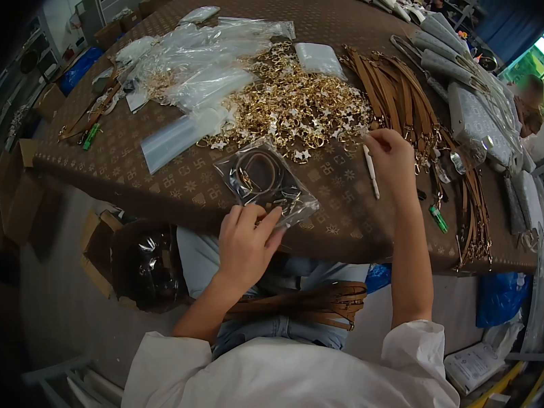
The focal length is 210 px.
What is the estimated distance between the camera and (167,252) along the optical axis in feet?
1.966

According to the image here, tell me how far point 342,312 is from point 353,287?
0.072 metres

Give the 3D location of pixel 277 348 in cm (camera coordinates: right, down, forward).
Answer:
(0.3, 19.5, 23.3)

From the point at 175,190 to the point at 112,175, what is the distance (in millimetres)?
168

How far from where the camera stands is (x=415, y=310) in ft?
0.807

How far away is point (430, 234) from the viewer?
0.356 metres

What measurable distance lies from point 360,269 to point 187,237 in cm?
47.4

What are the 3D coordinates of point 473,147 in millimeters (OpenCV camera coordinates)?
(428, -126, 276)

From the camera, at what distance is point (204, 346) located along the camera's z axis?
253mm

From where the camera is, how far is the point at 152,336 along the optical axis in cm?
22.3

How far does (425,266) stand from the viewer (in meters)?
0.246

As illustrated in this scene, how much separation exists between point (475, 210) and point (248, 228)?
0.563 meters

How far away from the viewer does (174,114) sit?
396mm

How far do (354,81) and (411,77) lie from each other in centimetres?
16.3

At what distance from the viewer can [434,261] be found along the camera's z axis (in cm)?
34.5

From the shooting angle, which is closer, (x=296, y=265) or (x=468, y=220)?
(x=468, y=220)

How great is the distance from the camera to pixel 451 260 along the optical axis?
1.127ft

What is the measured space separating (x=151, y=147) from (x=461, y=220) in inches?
29.21

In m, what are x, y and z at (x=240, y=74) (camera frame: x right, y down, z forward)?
(-0.078, -0.296, 0.410)
